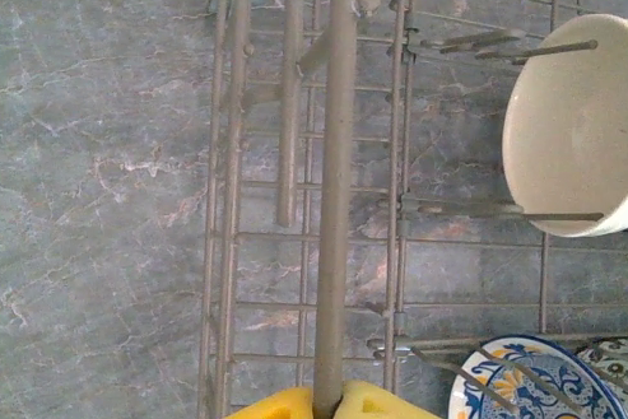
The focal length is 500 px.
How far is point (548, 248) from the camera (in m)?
0.382
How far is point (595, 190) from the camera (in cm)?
25.8
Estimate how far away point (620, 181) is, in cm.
24.4
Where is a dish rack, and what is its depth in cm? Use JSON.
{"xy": [424, 35], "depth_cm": 35.9}
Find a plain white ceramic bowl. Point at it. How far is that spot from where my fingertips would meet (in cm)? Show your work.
Where the fingertips would meet: pixel (327, 409), depth ≈ 9.4 cm
Plain white ceramic bowl: pixel (609, 127), depth ≈ 25.6 cm
Ahead = object depth - fingertip depth = 25.6 - 9.4 = 16.2 cm
Right of the fingertips ≈ 14.7 cm
Down from the fingertips ≈ -8.4 cm
Total distance = sqrt(ahead^2 + right^2 + down^2) = sqrt(16.2^2 + 14.7^2 + (-8.4)^2) = 23.4 cm
